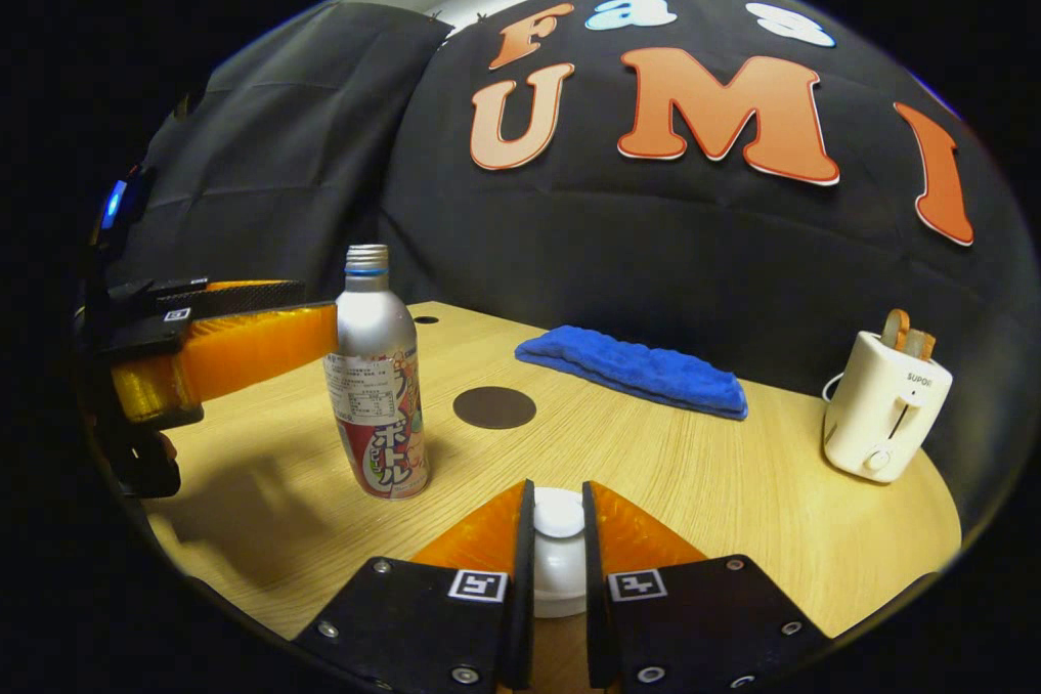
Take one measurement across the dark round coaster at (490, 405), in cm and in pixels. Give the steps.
True size: about 9.7 cm
Opposite edges: (453, 407), (535, 407)
Apparent size = 535 - 453 = 82 px
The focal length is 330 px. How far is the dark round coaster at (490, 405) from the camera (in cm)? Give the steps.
Depth = focal length * true size / apparent size = 330 * 9.7 / 82 = 39.0 cm
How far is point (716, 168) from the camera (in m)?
0.40
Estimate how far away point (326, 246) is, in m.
0.69
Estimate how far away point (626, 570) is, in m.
0.07
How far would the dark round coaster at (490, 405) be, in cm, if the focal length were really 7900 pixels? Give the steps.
Depth = focal length * true size / apparent size = 7900 * 9.7 / 82 = 934.5 cm
